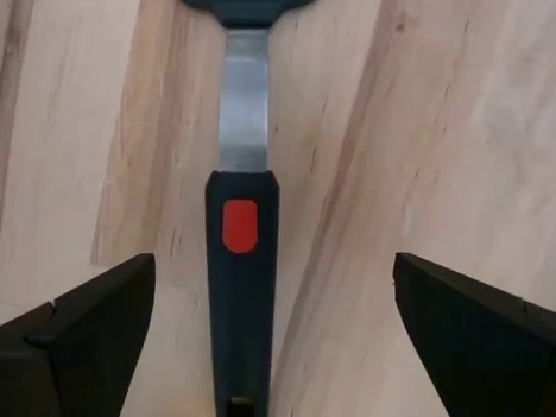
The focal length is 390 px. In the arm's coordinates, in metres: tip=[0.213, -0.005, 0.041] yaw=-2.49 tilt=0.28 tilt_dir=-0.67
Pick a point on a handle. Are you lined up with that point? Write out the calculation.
Handle: pixel (242, 193)
Going straight down, the gripper lands at: (276, 253)
Error right in the image ≈ -0.011 m
Error up in the image ≈ 0.022 m
Image right, in the arm's axes = (cos(yaw), sin(yaw)) = (cos(-2.49), sin(-2.49)) = (-0.795, -0.606)
Image up, in the arm's axes = (-sin(yaw), cos(yaw)) = (0.606, -0.795)
Move = error right × image right + error up × image up = -0.011 × (-0.795, -0.606) + 0.022 × (0.606, -0.795) = (0.022, -0.011) m
Goal = tip + move = (0.213, -0.005) + (0.022, -0.011) = (0.235, -0.016) m
Distance to move = √(0.022² + (-0.011)²) = 0.025 m
Lined up (within 0.02 m)? 0.025 ≥ 0.02, so no
